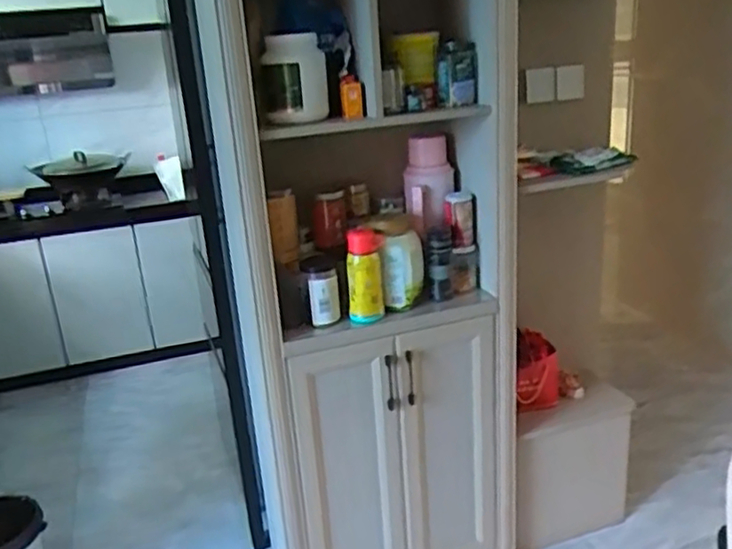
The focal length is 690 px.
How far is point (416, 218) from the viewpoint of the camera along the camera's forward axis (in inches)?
66.12

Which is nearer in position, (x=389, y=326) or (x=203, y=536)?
(x=389, y=326)

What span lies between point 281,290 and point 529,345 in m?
0.699

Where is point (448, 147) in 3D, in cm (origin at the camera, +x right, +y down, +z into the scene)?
(19.8, -30.4, 165.0)

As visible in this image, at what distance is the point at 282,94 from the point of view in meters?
1.453

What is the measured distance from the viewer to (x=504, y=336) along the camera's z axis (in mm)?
1717

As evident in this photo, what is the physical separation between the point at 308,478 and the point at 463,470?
0.403m

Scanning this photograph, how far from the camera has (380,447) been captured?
1.667 metres

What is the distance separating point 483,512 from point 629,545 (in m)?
0.500

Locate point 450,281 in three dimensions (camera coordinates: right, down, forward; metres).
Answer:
(0.205, 0.016, 1.660)

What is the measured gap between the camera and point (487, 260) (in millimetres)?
1680

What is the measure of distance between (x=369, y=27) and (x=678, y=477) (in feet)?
5.532

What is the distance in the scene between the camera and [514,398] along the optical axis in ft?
5.915

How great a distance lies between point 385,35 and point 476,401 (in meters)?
0.902

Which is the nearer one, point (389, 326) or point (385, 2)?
point (385, 2)

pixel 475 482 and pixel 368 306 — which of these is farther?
pixel 475 482

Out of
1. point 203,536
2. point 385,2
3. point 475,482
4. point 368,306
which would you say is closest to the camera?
point 385,2

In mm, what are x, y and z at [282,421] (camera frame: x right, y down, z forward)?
(-219, 383, 1790)

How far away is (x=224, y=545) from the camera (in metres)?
2.058

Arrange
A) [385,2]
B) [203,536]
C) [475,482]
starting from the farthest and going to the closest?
1. [203,536]
2. [475,482]
3. [385,2]

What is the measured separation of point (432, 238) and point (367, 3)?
549 mm

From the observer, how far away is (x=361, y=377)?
159.6cm

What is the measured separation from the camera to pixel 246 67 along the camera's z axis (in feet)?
4.703
